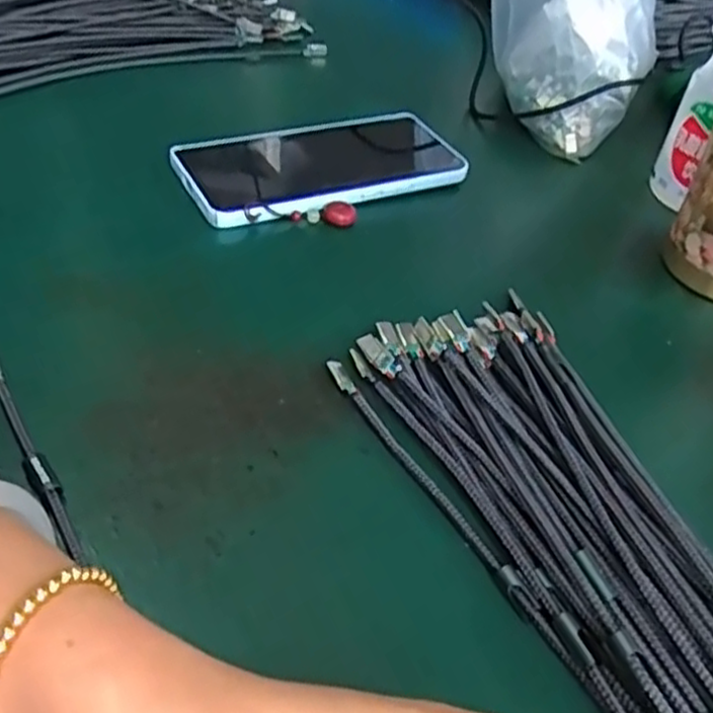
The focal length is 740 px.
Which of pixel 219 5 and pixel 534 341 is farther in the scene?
pixel 219 5

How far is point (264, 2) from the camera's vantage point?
62.0 cm

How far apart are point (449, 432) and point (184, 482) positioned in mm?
104

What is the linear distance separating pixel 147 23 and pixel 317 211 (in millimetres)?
274

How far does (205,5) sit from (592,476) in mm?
484

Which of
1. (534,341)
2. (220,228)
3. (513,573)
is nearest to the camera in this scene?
(513,573)

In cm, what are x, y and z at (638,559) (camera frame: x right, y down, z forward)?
(9.5, 6.9, 25.1)

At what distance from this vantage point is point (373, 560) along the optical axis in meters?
0.260

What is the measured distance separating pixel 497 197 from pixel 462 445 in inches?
12.64

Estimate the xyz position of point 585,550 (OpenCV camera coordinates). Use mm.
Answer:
(77, 65, 250)

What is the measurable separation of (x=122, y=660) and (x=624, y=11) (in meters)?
0.490

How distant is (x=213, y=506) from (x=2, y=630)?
116 mm

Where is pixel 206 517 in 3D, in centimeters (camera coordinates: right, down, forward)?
(-5.5, 5.8, 27.1)

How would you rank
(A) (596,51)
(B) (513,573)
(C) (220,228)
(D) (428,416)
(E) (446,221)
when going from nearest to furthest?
(B) (513,573), (D) (428,416), (C) (220,228), (A) (596,51), (E) (446,221)

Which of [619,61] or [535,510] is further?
[619,61]

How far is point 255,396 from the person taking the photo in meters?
0.307

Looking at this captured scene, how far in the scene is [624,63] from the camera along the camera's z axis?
49.1 centimetres

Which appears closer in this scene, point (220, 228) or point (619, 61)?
point (220, 228)

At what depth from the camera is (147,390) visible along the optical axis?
30.7 centimetres

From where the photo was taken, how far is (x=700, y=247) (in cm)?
38.9

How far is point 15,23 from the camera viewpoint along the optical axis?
54.4 cm

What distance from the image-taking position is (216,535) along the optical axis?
267 millimetres

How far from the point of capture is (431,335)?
12.74 inches
